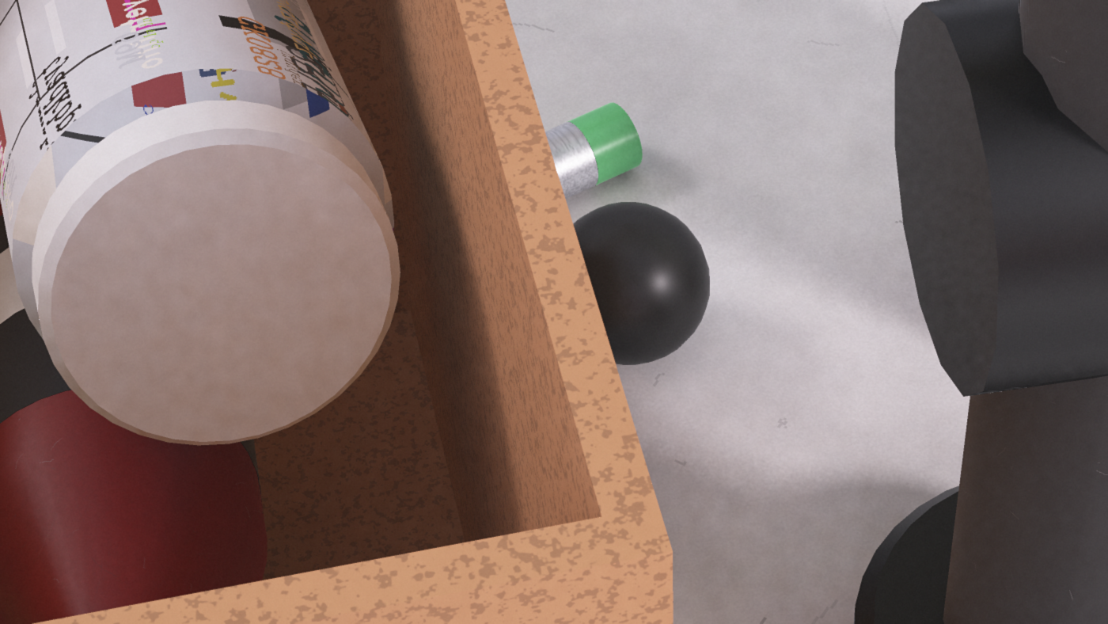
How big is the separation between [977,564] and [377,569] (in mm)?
212

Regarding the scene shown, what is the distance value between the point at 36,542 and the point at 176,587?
0.027 meters

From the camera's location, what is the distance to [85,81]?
0.462 meters

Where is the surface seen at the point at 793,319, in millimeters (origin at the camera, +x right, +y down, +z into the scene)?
(60, 2, 658)

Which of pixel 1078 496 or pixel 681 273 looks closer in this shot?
pixel 1078 496

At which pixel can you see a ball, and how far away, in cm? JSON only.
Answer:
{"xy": [644, 279], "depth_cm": 62.1}

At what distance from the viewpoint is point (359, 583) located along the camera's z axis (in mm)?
332

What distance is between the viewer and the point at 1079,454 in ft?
1.550

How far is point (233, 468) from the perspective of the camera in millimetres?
498

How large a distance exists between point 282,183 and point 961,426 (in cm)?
23.9

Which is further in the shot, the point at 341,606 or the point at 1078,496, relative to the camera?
the point at 1078,496

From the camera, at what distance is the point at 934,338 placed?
0.472m

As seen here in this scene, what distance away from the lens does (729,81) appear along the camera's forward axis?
0.719m

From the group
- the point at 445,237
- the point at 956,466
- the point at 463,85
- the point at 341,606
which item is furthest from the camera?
the point at 956,466

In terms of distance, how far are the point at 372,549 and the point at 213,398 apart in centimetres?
15.0

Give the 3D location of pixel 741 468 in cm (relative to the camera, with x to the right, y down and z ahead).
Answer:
(4.5, 3.7, 62.6)

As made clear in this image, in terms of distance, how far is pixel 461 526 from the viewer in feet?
2.012

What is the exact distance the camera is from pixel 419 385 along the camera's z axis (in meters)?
0.644
